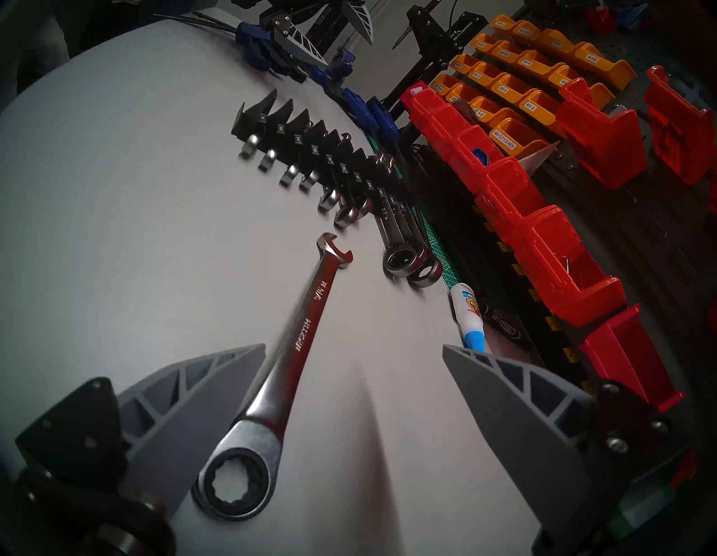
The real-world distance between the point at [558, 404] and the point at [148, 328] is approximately 140 mm.
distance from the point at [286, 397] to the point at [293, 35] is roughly 403 mm
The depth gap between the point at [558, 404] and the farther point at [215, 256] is 77 mm.
